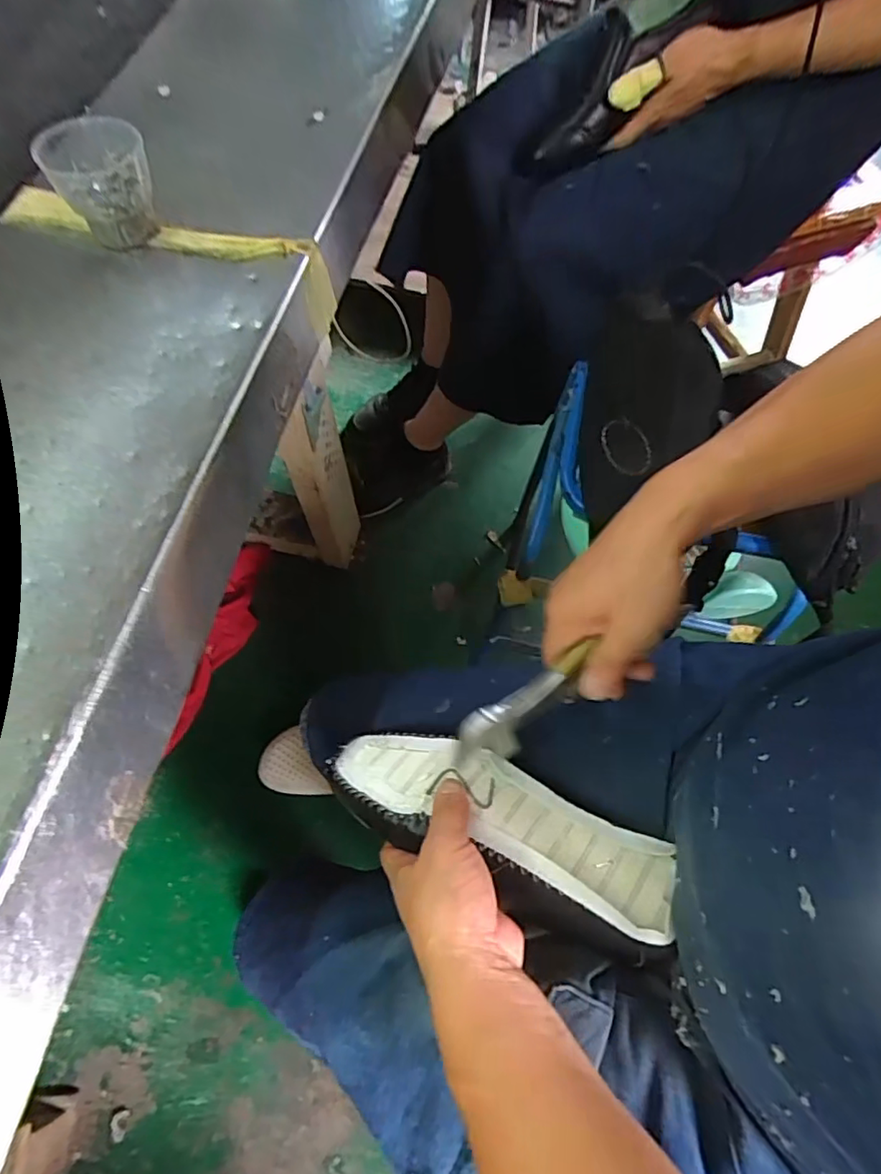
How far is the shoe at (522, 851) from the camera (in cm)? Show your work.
Opposite edges: (331, 760), (673, 932)
Actual size across the view ≈ 26.5 cm
Apparent size = √((673 − 331)² + (932 − 760)²) = 383 px
Focal length ≈ 570 px
Distance from the camera = focal length × actual size ÷ apparent size = 570 × 26.5 ÷ 383 = 39.4 cm
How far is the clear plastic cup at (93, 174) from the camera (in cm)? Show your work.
Opposite edges: (108, 116), (108, 248)
Actual size across the view ≈ 8.7 cm
Apparent size = 248 − 116 = 132 px
Distance from the camera = focal length × actual size ÷ apparent size = 570 × 8.7 ÷ 132 = 37.6 cm
